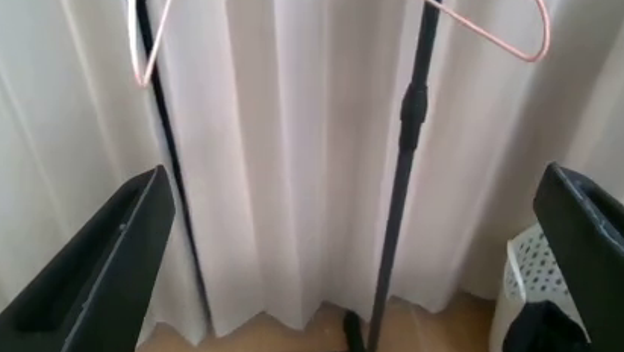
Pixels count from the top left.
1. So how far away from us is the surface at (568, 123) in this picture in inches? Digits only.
37.1
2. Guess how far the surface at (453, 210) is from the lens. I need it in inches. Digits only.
42.3
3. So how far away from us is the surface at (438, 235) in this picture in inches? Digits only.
44.9
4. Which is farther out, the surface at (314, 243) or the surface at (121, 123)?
surface at (314, 243)
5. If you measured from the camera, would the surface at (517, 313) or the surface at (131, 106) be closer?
surface at (131, 106)
